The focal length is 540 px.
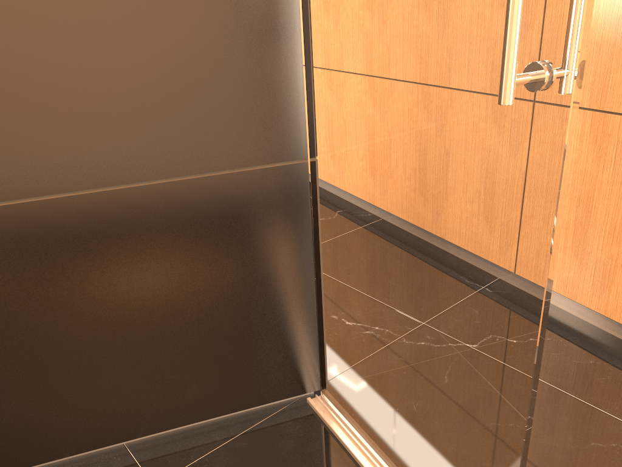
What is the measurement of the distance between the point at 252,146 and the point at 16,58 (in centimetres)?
63

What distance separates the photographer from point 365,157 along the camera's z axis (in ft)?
4.46

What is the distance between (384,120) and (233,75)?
0.48 meters

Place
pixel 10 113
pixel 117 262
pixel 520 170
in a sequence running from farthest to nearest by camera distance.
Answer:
pixel 117 262 → pixel 10 113 → pixel 520 170

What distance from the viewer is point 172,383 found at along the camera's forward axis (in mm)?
1784

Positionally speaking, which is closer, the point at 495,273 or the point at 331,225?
the point at 495,273

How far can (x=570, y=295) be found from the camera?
2385 millimetres

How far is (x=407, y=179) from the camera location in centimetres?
123

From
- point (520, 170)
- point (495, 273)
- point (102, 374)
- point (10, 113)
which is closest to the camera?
point (520, 170)

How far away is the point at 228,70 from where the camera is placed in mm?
1476

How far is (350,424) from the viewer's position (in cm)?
183

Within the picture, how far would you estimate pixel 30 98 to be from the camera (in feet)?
4.42

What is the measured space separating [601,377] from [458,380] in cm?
115

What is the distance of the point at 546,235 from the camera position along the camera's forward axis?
3.04ft

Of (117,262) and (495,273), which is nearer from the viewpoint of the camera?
(495,273)

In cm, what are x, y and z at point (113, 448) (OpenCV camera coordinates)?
(-68, 74, 186)

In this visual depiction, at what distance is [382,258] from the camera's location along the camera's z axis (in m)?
1.40

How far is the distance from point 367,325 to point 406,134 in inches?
23.9

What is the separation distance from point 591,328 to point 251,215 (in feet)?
5.39

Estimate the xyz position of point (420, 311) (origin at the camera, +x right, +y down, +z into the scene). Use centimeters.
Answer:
(27, 19, 131)

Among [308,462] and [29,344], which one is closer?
[29,344]

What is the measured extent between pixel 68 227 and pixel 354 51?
0.90 m

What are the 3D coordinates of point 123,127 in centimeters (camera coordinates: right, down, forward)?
(-50, -28, 144)
